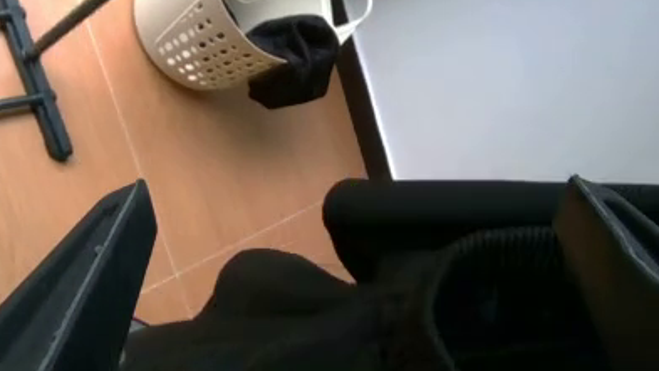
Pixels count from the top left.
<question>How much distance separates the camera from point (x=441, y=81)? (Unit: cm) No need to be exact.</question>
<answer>166 cm, roughly.</answer>
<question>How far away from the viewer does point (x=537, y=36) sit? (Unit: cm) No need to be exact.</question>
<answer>Somewhere near 147 cm.</answer>
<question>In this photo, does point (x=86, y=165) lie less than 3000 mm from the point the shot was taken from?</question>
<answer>Yep</answer>
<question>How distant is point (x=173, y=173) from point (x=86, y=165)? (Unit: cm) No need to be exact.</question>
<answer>Looks like 21 cm.</answer>
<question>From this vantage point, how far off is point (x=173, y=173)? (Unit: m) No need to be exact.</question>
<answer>It's roughly 1.30 m from the lens.</answer>
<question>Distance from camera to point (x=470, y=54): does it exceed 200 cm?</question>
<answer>Nope</answer>
